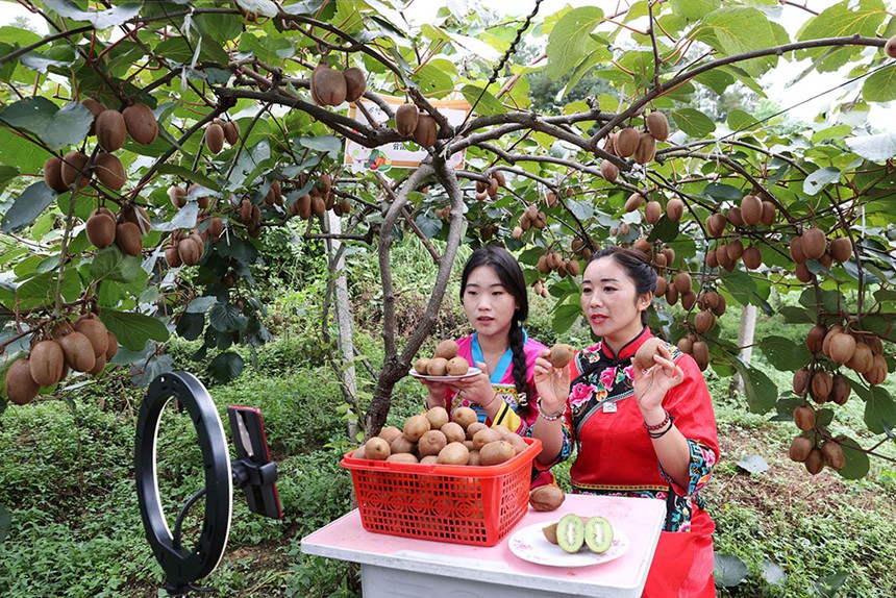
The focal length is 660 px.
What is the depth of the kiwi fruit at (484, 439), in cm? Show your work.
Edges: (473, 444), (500, 432)
Actual size ≈ 6.2 cm
Size in pixels = √((500 − 473)² + (444 − 432)²) = 30 px
Distance from the camera = focal length × actual size ÷ size in pixels = 660 × 6.2 ÷ 30 = 136.4 cm
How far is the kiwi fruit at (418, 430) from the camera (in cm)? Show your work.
Edges: (405, 437), (426, 418)
Actual size ≈ 6.0 cm
Size in pixels = √((426 − 405)² + (437 − 418)²) = 28 px
Distance from the camera = focal length × actual size ÷ size in pixels = 660 × 6.0 ÷ 28 = 141.4 cm
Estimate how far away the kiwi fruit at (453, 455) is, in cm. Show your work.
Edges: (437, 455), (469, 454)
Actual size ≈ 6.2 cm
Size in pixels = √((469 − 437)² + (455 − 454)²) = 32 px
Distance from the camera = focal length × actual size ÷ size in pixels = 660 × 6.2 ÷ 32 = 127.9 cm
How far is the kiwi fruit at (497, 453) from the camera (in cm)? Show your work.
Edges: (478, 459), (515, 450)
Actual size ≈ 7.5 cm
Size in pixels = √((515 − 478)² + (459 − 450)²) = 38 px
Distance from the camera = focal length × actual size ÷ size in pixels = 660 × 7.5 ÷ 38 = 130.3 cm
